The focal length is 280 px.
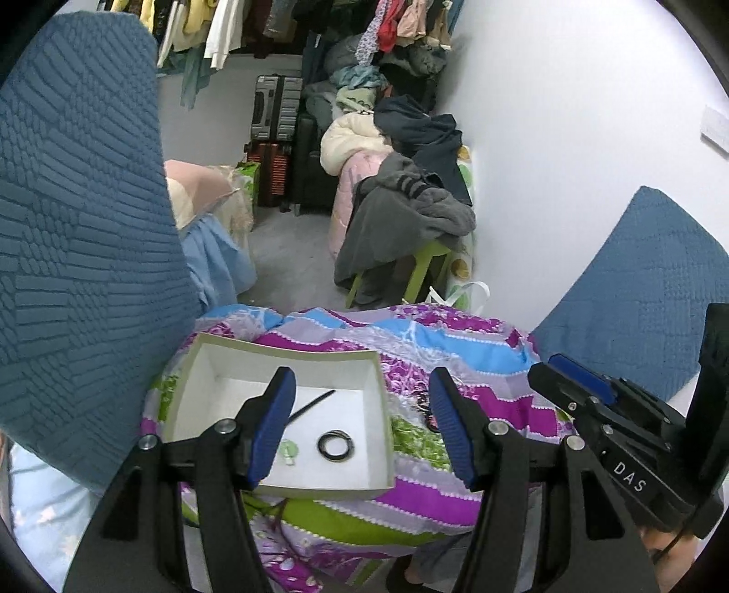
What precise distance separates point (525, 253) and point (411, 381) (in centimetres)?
56.4

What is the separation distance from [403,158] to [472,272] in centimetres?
48.7

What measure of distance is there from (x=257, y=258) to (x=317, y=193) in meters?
0.550

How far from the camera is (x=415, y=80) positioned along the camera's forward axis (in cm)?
116.1

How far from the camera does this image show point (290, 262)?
4.261ft

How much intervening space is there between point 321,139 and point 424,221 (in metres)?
0.829

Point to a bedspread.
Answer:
[456, 347]

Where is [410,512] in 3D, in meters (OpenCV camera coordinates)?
(0.066, 0.282, 0.290)

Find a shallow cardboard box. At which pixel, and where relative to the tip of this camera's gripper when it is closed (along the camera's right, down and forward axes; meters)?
(382, 402), offset (0.024, 0.084, 0.183)

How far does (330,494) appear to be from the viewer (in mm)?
242

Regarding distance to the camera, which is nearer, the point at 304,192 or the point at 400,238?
the point at 400,238

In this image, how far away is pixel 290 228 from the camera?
1512 mm

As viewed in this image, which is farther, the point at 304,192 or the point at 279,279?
the point at 304,192

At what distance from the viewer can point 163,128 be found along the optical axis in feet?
4.845

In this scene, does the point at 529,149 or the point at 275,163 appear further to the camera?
the point at 275,163

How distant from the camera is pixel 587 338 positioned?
1.447 ft

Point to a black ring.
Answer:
(336, 446)

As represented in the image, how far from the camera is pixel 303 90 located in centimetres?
125.9

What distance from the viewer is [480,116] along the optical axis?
0.901m

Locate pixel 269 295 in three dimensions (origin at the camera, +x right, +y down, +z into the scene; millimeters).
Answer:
(-381, -23, 1113)
